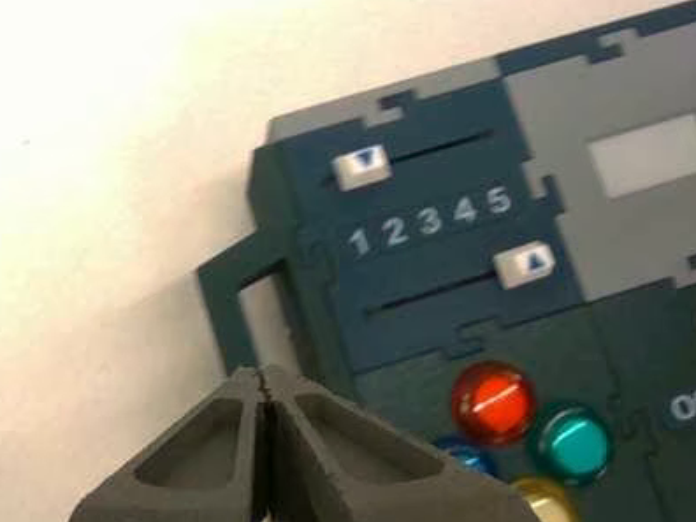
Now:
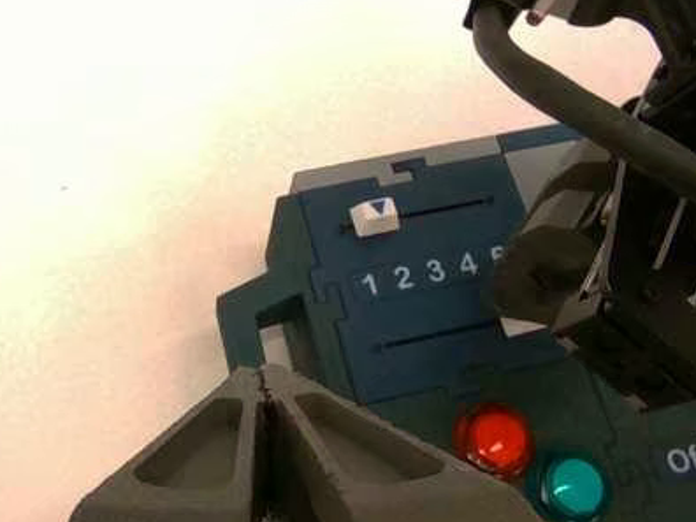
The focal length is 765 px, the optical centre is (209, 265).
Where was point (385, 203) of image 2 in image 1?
[372, 152]
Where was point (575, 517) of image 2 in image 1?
[577, 476]
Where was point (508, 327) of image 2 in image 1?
[507, 279]
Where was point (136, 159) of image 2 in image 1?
[97, 91]
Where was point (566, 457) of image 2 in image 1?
[568, 414]
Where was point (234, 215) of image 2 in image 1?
[213, 156]
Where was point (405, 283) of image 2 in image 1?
[396, 238]
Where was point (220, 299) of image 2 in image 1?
[200, 270]
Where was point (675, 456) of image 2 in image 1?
[681, 402]
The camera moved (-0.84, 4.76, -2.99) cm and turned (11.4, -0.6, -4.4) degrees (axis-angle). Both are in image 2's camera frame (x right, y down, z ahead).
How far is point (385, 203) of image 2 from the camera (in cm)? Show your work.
In image 1: (372, 152)
Lens distortion: small
Without the rotation = (372, 152) rotated by (-11.4, 0.6, 4.4) degrees = (381, 318)
Shift in y = 318 - 203 = 115 px
Pixels from centre = 318 - 265 = 53 px
Depth = (focal length × move down - pixels from centre × move ahead) / shift = (765 × 4.76 - 53 × (-2.99)) / 115 = (3641.4 - (-158.47)) / 115 = 3799.87 / 115 = 33.0 cm
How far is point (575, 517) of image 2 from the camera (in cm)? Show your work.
In image 1: (577, 476)
Lens distortion: small
Without the rotation = (577, 476) rotated by (-11.4, 0.6, 4.4) degrees = (594, 685)
Shift in y = 685 - 517 = 168 px
Pixels from centre = 685 - 265 = 420 px
Depth = (focal length × move down - pixels from centre × move ahead) / shift = (765 × 4.76 - 420 × (-2.99)) / 168 = (3641.4 - (-1255.8)) / 168 = 4897.2 / 168 = 29.1 cm
